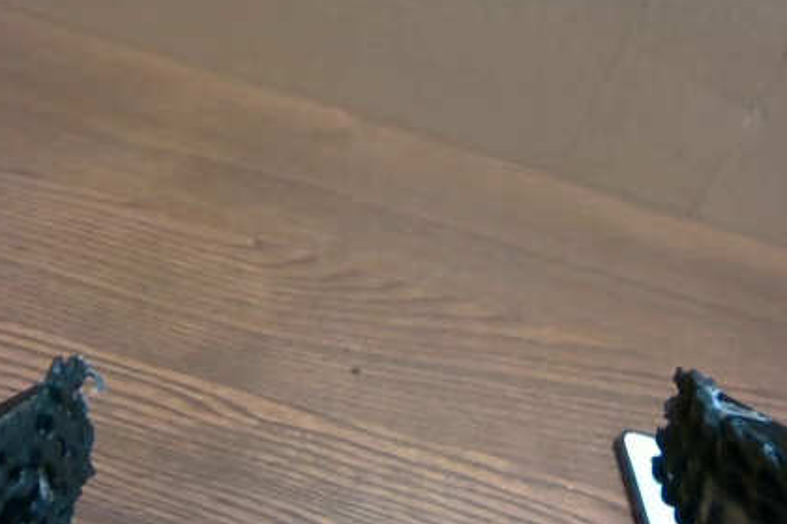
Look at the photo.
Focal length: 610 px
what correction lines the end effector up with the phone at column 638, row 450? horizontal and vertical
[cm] right 13.8 centimeters, down 19.6 centimeters
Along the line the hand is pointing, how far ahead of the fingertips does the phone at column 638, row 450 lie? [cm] 16.3 centimeters
